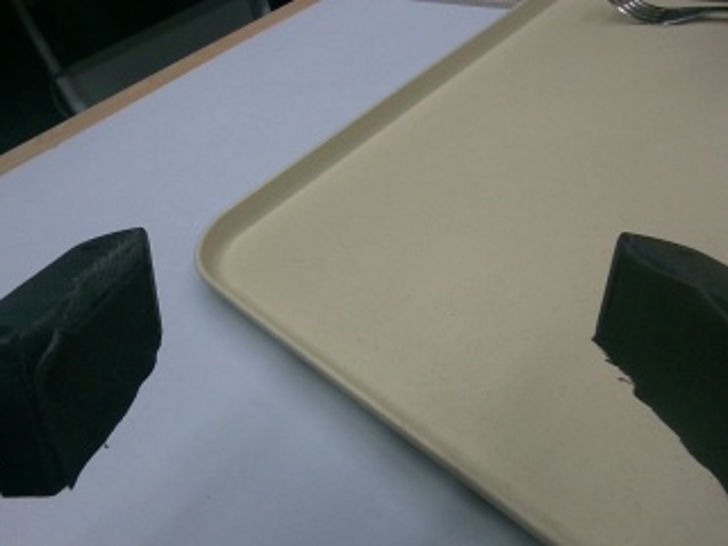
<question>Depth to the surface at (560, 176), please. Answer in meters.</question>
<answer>0.234 meters</answer>
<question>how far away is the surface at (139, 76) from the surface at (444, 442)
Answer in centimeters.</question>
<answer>177.7 centimeters</answer>
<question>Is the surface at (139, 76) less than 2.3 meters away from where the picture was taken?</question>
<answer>yes</answer>
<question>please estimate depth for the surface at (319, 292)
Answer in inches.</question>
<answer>8.2 inches</answer>
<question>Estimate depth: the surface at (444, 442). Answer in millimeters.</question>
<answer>156 millimeters</answer>
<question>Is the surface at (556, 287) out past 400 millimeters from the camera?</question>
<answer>no</answer>
